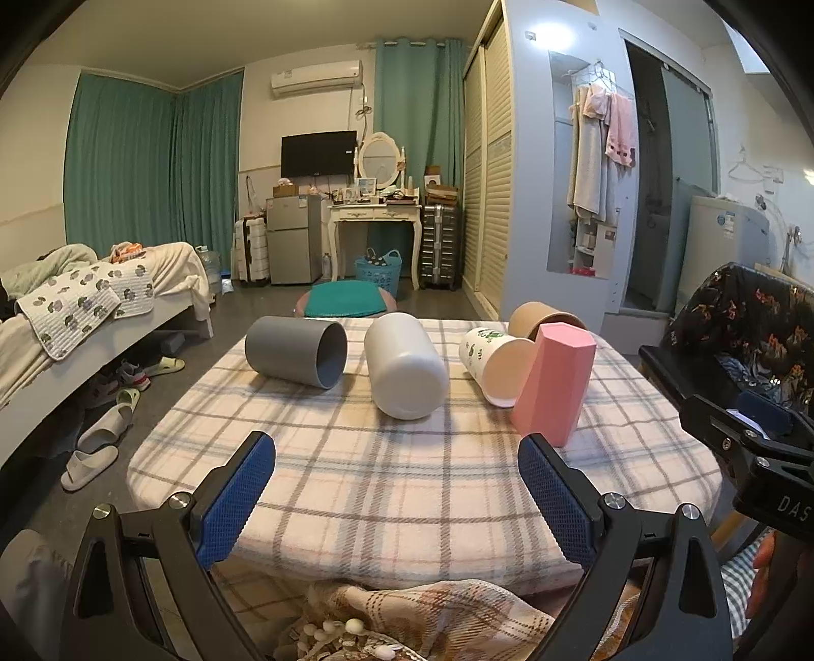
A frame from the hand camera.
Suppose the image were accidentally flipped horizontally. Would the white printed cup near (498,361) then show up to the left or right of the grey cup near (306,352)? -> Left
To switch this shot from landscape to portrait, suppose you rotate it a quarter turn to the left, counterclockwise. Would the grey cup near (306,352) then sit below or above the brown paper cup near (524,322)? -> Below
